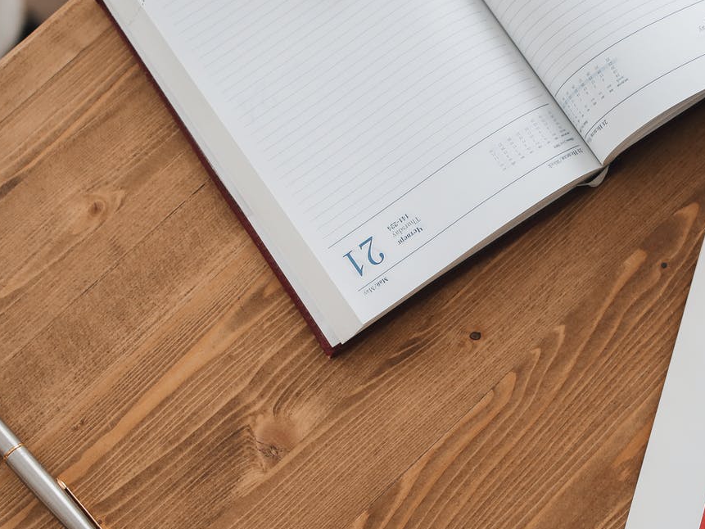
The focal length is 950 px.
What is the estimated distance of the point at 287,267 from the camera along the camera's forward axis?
23.5 inches

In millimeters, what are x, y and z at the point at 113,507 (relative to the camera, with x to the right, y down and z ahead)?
(-141, 146, 604)

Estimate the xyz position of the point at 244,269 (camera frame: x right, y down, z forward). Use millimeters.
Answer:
(-66, 3, 612)

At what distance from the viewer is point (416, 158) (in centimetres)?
57

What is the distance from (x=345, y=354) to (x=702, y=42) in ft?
0.93

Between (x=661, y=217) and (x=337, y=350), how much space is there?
0.72 ft

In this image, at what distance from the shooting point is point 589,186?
0.59 metres

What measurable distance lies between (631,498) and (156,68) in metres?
0.40

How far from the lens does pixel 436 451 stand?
0.58 meters

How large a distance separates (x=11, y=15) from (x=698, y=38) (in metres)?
0.87

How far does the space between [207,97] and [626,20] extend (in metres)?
0.26

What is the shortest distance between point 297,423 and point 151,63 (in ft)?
0.81

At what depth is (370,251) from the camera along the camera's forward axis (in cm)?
57

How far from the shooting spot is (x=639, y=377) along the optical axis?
56 cm

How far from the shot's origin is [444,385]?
58cm

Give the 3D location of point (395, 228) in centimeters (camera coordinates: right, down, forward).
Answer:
(3, -2, 56)

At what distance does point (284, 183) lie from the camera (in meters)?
0.59

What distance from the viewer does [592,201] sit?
0.59 meters
